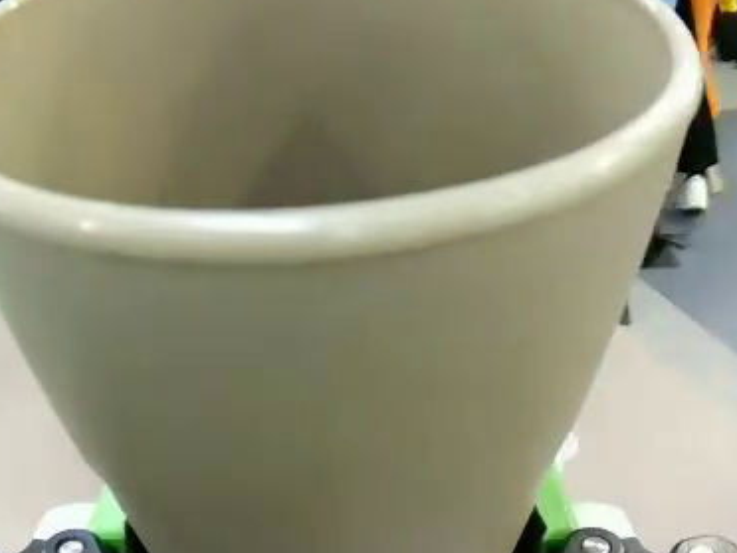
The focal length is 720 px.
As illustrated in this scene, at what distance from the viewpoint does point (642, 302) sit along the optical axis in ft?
7.031

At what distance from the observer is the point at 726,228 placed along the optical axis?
2.491 m

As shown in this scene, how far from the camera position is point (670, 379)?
519 mm

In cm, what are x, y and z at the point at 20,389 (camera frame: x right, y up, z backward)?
(-30.3, -10.2, -57.8)

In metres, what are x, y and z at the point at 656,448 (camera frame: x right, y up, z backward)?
(0.198, -0.119, -0.460)

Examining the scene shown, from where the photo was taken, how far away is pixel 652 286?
7.290 feet

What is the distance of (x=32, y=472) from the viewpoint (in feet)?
1.595

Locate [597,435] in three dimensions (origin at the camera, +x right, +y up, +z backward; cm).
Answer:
(16.0, -11.1, -48.1)

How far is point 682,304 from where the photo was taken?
2.107 metres

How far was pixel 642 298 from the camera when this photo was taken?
7.121 ft

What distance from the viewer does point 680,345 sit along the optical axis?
1930 mm

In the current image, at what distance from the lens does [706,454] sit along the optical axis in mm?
446
